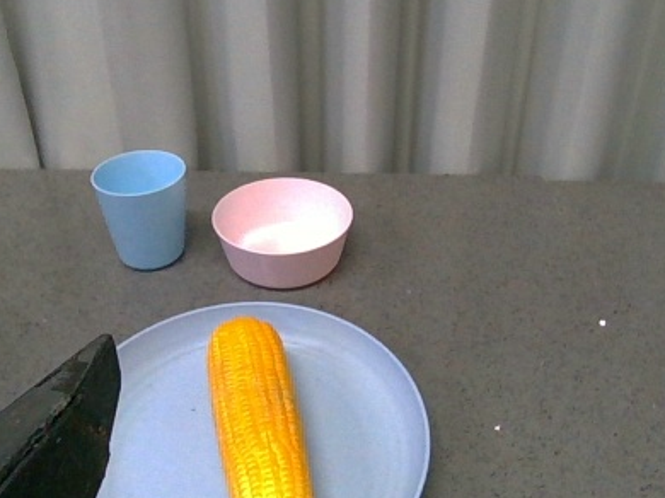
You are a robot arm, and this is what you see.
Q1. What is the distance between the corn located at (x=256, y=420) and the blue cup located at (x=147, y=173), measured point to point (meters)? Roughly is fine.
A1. 0.29 m

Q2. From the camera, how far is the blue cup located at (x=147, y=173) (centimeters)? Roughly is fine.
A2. 60 cm

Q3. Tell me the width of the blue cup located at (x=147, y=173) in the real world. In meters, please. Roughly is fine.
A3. 0.07 m

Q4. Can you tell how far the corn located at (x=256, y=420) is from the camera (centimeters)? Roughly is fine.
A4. 38 cm

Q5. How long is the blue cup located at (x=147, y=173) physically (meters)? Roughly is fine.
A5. 0.10 m

